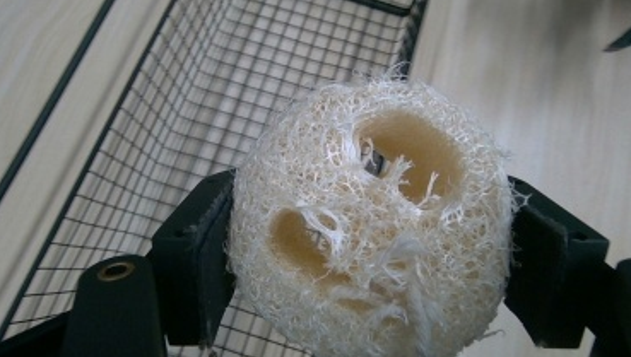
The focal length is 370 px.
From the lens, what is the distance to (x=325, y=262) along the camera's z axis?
74 mm

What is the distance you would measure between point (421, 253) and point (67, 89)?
1.020 feet

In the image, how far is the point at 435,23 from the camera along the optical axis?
12.38 inches

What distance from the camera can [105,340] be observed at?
2.03 inches

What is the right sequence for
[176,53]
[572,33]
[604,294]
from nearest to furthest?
[604,294], [176,53], [572,33]

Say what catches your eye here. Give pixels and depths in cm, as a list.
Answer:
- pale loofah sponge [366, 222]: 7.3 cm

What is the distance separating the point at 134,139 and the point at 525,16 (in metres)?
0.34

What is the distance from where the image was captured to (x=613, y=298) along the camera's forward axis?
0.207 feet

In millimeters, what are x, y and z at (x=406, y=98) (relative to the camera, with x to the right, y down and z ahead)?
(20, -18, 80)

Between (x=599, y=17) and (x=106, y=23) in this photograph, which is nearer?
(x=106, y=23)

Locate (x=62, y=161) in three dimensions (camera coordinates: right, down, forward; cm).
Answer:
(-18.3, -1.2, 27.2)

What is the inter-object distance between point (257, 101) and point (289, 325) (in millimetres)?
237

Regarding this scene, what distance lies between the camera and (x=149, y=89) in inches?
11.31

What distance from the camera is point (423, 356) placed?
69 mm

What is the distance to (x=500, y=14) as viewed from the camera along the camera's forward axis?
32.0 centimetres

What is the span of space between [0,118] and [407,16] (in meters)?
0.33

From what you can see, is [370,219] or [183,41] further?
[183,41]

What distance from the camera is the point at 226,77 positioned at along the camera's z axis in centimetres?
29.3
